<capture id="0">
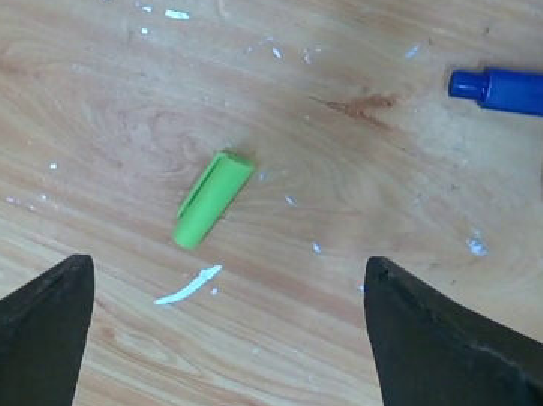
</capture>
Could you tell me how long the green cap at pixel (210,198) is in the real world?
4.2 cm

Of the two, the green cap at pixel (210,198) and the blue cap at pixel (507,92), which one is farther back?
the green cap

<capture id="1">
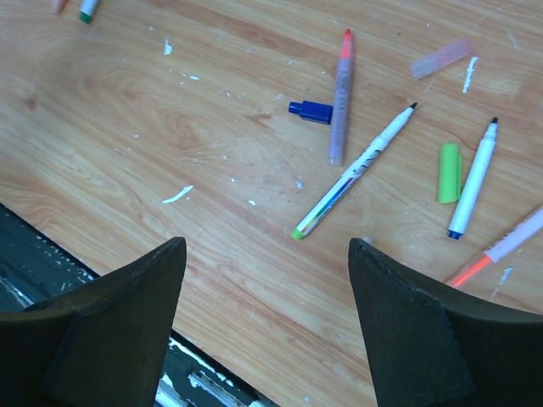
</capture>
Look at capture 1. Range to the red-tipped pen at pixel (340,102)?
24.8 cm

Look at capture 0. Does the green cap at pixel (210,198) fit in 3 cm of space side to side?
yes

